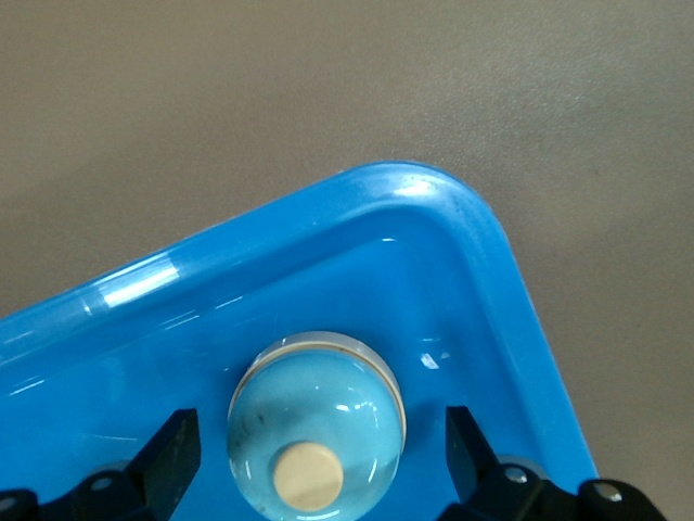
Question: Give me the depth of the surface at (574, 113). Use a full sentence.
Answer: The range from the camera to the surface at (574, 113) is 6.1 inches.

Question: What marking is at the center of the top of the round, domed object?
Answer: A plain cream-colored circle.

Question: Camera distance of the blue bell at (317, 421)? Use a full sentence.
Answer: Along the camera's viewing axis, the blue bell at (317, 421) is 5.0 inches out.

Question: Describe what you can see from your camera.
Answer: A shiny blue tray with a rounded corner rests on a plain brownish-grey surface. Inside it is a glossy light blue dome with a pale rim and a cream circle on top. Your two black gripper fingers are visible at the bottom of the view, on either side of the dome.

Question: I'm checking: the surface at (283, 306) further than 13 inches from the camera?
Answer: Nope.

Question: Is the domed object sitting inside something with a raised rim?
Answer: Yes, it is sitting inside a blue tray with a raised rim.

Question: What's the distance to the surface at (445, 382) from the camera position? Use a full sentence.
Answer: The depth of the surface at (445, 382) is 6.3 inches.

